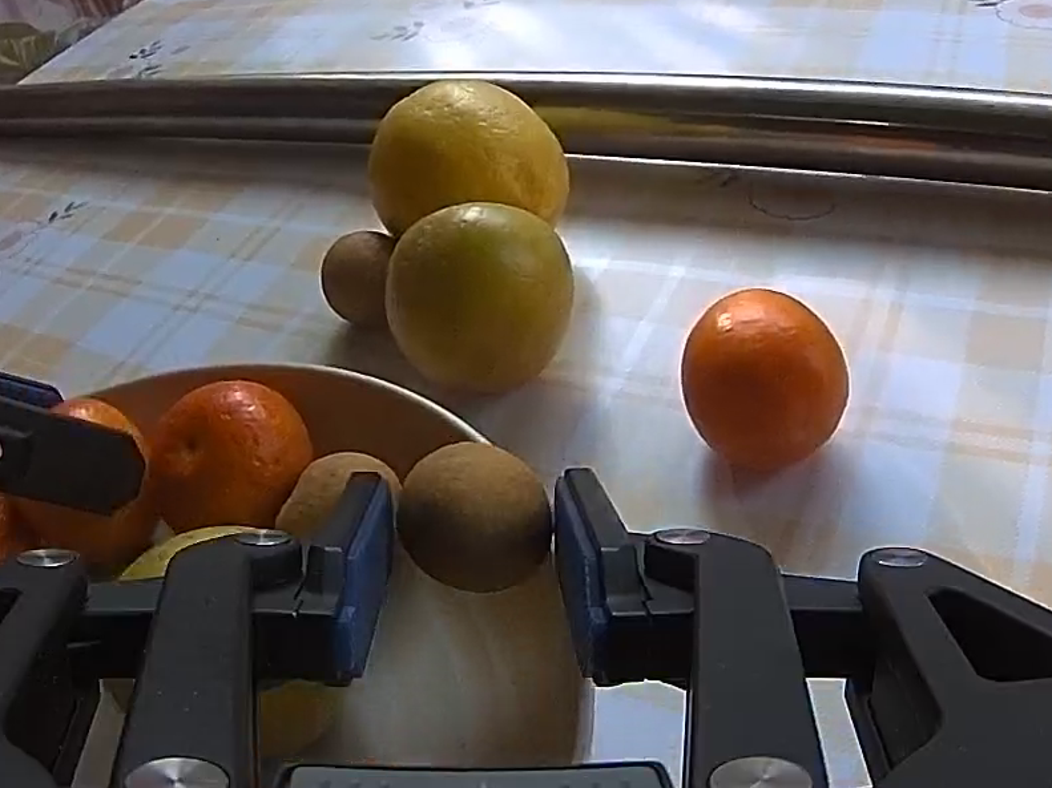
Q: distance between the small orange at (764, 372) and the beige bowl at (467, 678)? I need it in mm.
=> 85 millimetres
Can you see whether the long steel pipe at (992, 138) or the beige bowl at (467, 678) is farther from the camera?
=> the long steel pipe
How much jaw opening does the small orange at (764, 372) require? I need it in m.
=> 0.035 metres
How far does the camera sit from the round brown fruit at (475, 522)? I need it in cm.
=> 12.6 centimetres
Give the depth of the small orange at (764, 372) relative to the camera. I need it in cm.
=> 19.8 centimetres
